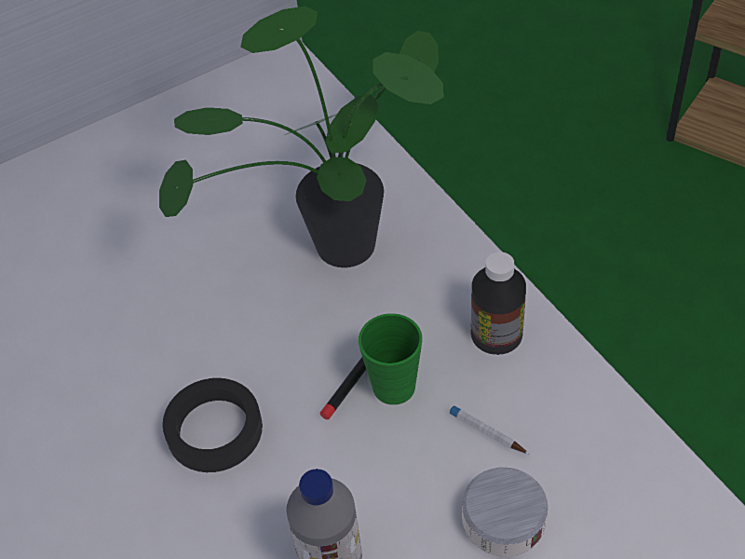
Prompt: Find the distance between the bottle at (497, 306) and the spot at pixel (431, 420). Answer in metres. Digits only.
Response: 0.14

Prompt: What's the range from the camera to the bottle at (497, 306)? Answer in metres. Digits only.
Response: 1.20

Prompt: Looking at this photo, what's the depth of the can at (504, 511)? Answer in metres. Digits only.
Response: 1.11

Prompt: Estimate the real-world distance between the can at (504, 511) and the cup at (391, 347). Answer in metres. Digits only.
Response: 0.23

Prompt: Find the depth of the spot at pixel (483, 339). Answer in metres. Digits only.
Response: 1.26

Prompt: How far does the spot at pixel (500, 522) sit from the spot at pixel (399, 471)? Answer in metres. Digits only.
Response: 0.13

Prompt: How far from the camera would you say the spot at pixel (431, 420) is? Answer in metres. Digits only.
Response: 1.22

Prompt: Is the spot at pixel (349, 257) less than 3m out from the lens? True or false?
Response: true

